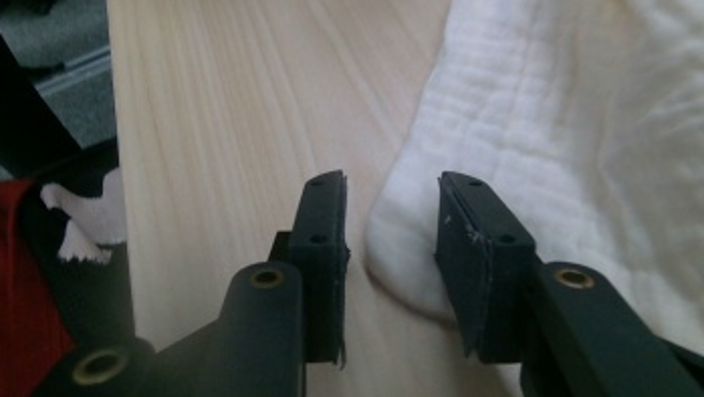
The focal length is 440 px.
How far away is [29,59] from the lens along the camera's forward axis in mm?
1291

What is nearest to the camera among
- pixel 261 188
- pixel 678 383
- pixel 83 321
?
pixel 678 383

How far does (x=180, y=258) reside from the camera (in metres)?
0.126

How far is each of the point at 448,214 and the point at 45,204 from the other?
9.65 inches

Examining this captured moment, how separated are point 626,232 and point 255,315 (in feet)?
0.309

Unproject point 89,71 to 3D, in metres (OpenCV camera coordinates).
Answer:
(-0.746, -0.362, 1.226)

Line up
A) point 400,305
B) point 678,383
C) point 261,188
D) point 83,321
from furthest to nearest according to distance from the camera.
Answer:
point 83,321, point 261,188, point 400,305, point 678,383

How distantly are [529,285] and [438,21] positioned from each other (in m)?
0.112

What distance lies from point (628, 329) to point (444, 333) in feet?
0.175

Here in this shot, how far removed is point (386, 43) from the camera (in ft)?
0.494

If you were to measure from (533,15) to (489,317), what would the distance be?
114 mm

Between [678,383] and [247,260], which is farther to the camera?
[247,260]

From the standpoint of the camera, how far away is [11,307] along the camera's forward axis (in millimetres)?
201

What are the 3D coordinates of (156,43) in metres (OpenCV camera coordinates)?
(-0.078, -0.062, 0.173)

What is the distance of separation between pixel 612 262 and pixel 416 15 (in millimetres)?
103

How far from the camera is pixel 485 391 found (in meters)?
0.098

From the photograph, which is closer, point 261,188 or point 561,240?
point 561,240

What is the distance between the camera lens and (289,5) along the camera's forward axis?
0.169m

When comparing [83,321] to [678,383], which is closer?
[678,383]

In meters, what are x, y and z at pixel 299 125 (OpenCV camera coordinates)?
(-0.017, -0.023, 0.140)

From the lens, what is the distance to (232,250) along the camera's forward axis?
0.124 meters

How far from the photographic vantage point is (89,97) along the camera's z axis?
1.177 m

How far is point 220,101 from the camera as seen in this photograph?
151mm
